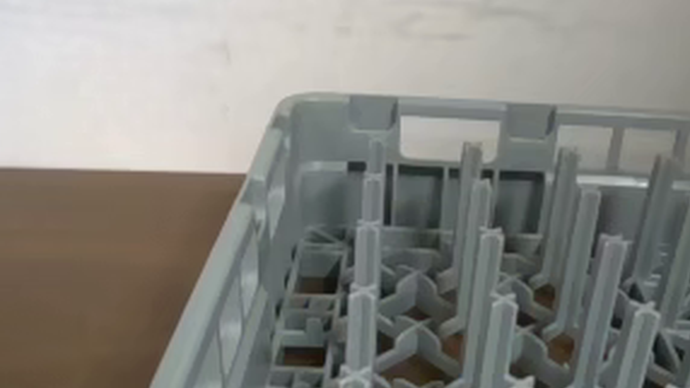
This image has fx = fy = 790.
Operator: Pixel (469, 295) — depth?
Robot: 42.1 cm
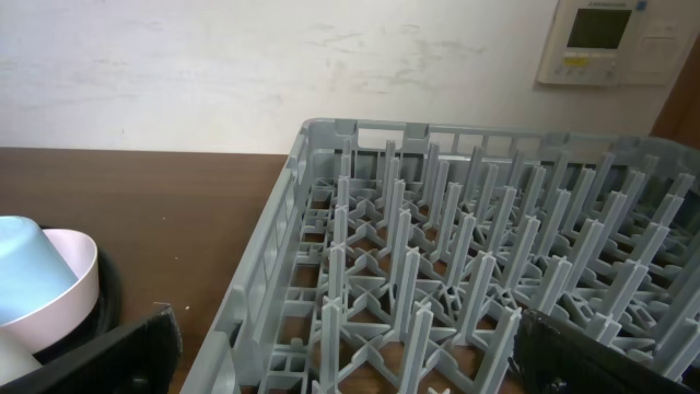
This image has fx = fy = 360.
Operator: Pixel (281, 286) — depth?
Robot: 28.9 cm
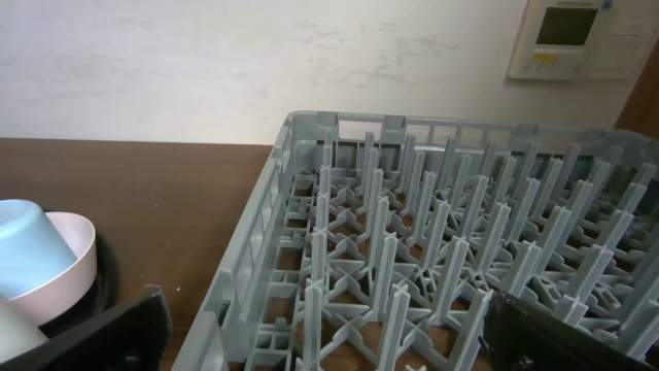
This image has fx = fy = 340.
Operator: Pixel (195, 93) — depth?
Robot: 57.6 cm
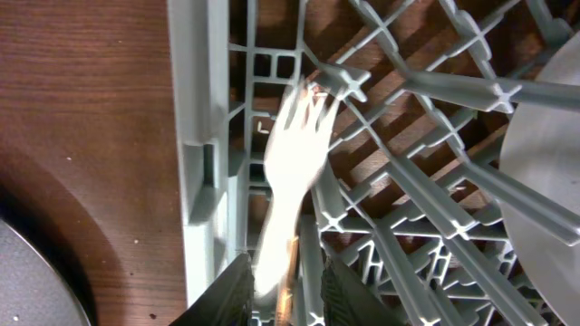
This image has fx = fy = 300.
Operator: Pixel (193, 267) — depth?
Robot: 11.7 cm
